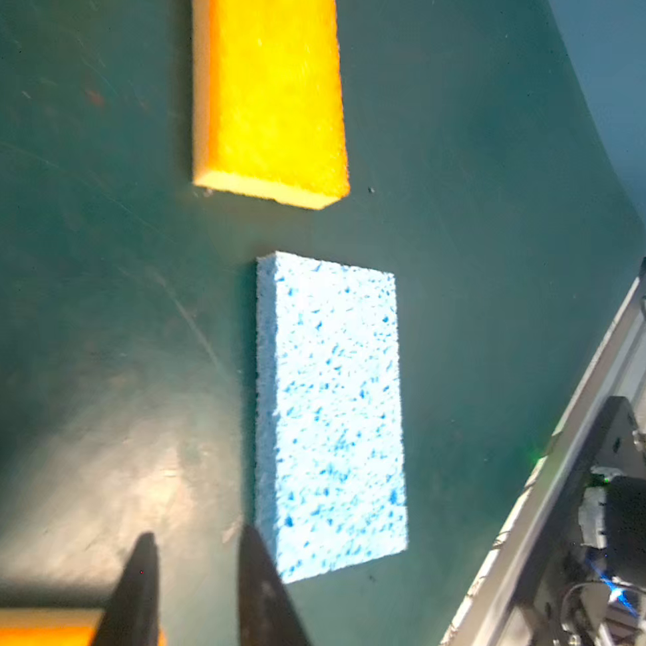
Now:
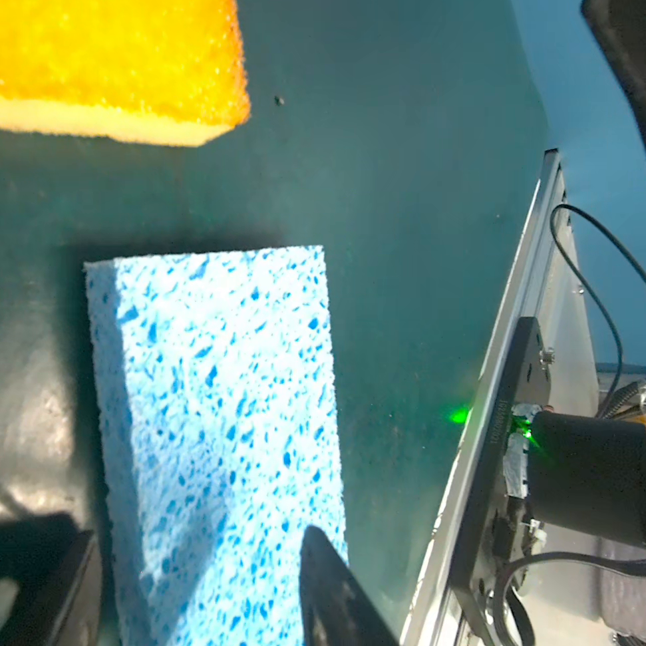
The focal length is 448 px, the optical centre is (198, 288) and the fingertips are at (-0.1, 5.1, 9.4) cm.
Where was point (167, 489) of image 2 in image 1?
[291, 372]
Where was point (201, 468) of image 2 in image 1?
[310, 372]
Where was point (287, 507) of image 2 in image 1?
[361, 422]
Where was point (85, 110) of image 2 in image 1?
[269, 184]
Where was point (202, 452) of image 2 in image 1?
[311, 363]
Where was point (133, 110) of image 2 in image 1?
[290, 185]
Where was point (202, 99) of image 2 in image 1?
[324, 183]
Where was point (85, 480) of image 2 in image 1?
[247, 366]
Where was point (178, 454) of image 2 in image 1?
[297, 358]
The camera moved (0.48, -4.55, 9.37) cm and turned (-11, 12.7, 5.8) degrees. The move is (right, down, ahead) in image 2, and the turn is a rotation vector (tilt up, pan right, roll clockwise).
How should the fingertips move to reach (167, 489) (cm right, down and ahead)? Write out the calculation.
Same point in image 1: (291, 372)
Lens distortion: small
With the camera's turn undone = (291, 372) rotated by (11, -12.7, -5.8) degrees = (193, 279)
Disparity in y = 279 − 489 = -210 px
Pixels from centre = 279 − 288 = -9 px
Depth = (focal length × move down − pixels from centre × move ahead) ÷ disparity = (448 × (-4.55) − (-9) × 9.37) ÷ (-210) = (-2038.4 − (-84.33)) ÷ (-210) = -1954.07 ÷ (-210) = 9.3 cm
Right of the camera ≈ -0.6 cm
Down from the camera ≈ 3.9 cm
From the fingertips = (right, down, depth) − fingertips = (-0.6, 3.9, 9.3) − (-0.1, 5.1, 9.4) = (-0.5, -1.2, -0.1) cm
Is that point where the fingertips would close? maybe
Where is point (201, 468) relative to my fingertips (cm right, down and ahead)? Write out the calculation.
Same point in image 1: (310, 372)
Lens distortion: small
With the camera's turn undone = (310, 372) rotated by (11, -12.7, -5.8) degrees = (211, 277)
Disparity in y = 277 − 468 = -191 px
Pixels from centre = 277 − 288 = -11 px
Depth = (focal length × move down − pixels from centre × move ahead) ÷ disparity = (448 × (-4.55) − (-11) × 9.37) ÷ (-191) = (-2038.4 − (-103.07)) ÷ (-191) = -1935.33 ÷ (-191) = 10.1 cm
Right of the camera ≈ 0.1 cm
Down from the camera ≈ 3.8 cm
From the fingertips = (right, down, depth) − fingertips = (0.1, 3.8, 10.1) − (-0.1, 5.1, 9.4) = (0.2, -1.3, 0.7) cm
Is that point where the fingertips would close? maybe
